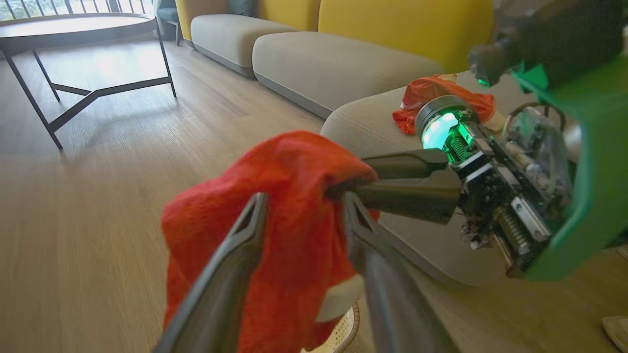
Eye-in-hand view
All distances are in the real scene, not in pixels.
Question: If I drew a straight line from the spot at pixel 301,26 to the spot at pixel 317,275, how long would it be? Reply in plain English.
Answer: A straight line from the spot at pixel 301,26 to the spot at pixel 317,275 would be 83.0 in long.

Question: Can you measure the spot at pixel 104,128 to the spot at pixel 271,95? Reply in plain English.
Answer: The spot at pixel 104,128 and the spot at pixel 271,95 sit about 36.1 in from each other.

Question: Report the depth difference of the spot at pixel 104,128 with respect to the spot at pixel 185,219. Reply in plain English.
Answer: Depth-wise, the spot at pixel 104,128 exceeds the spot at pixel 185,219 by 41.1 in.

